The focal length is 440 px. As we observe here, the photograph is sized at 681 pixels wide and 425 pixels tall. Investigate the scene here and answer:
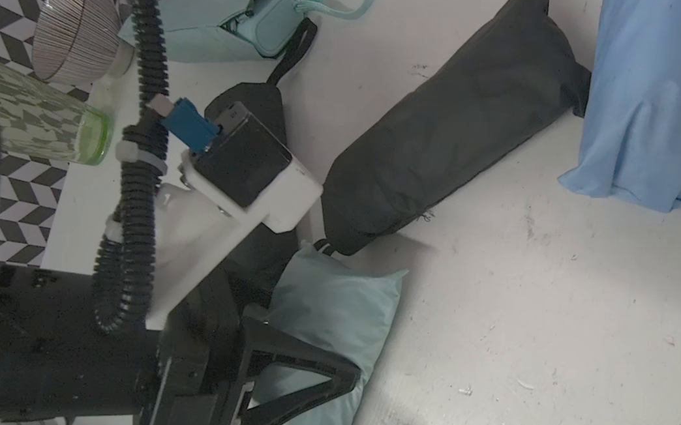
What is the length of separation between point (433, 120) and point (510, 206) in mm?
63

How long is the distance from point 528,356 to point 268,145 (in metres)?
0.156

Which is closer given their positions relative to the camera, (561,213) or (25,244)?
(561,213)

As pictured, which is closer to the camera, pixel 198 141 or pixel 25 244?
pixel 198 141

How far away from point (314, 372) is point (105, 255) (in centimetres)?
11.4

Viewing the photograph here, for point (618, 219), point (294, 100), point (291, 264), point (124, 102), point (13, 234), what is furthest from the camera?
point (13, 234)

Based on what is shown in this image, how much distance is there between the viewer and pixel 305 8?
0.386 meters

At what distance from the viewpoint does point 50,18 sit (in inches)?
24.33

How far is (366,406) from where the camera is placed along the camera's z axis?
26.5 centimetres

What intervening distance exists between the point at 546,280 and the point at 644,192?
6.2 centimetres

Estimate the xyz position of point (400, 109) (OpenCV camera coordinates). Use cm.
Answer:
(3.9, -5.7, 26.9)

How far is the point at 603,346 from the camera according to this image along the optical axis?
0.598 feet

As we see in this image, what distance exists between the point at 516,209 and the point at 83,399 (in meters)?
0.216

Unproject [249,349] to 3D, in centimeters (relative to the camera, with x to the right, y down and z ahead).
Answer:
(-4.1, 6.3, 22.1)

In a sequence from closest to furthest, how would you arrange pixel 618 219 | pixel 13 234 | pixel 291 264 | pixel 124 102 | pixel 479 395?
pixel 618 219 → pixel 479 395 → pixel 291 264 → pixel 124 102 → pixel 13 234

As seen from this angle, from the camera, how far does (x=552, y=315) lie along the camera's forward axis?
7.92 inches

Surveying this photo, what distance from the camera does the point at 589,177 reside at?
0.570ft

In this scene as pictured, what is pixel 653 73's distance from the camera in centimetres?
15.8

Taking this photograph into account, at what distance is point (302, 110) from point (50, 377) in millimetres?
238

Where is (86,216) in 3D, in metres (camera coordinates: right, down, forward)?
(-0.298, 0.010, 0.620)

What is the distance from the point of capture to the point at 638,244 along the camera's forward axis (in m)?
0.182

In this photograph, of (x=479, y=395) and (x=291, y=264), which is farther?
(x=291, y=264)

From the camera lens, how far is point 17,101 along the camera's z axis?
0.535 metres
